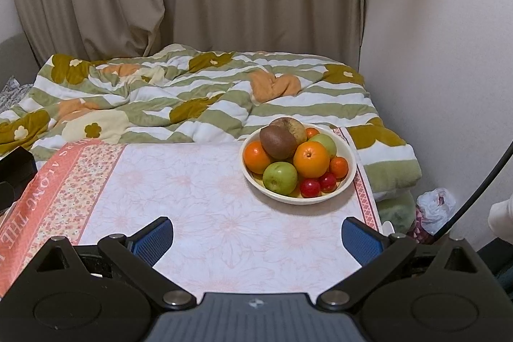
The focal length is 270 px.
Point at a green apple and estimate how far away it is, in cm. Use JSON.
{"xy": [280, 177], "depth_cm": 39.6}
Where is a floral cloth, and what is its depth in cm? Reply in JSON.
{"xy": [82, 179], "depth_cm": 45.3}
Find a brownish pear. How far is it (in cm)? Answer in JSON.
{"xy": [293, 126], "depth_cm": 46.2}
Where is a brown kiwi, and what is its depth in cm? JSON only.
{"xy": [277, 142], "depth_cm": 41.1}
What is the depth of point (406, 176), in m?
0.613
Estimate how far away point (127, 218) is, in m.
0.394
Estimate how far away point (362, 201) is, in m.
0.411
